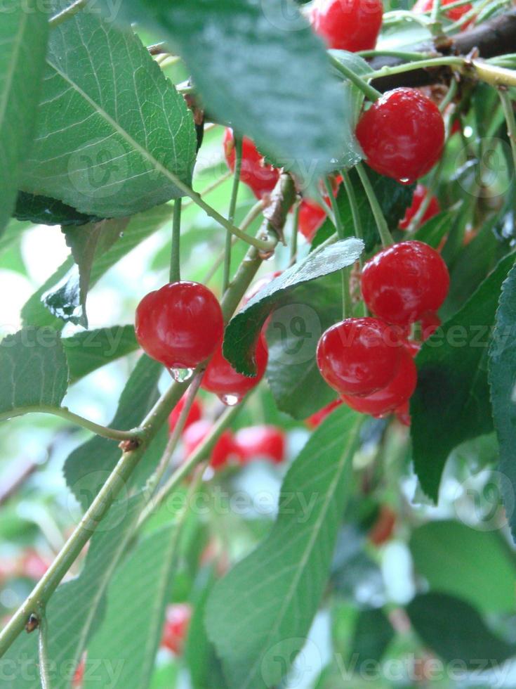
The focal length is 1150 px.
In the comparison between the large green leaf @ [96, 273] and the red cherry @ [401, 134], the closer to the camera is the red cherry.
The green leaf @ [105, 450] appears at a camera distance of 278 mm.
Comparing the out-of-focus red fruit @ [220, 446] with the cherry stem @ [232, 211], the nearer to the camera is the cherry stem.
The camera is separated from the point at [297, 318] by 274 mm.
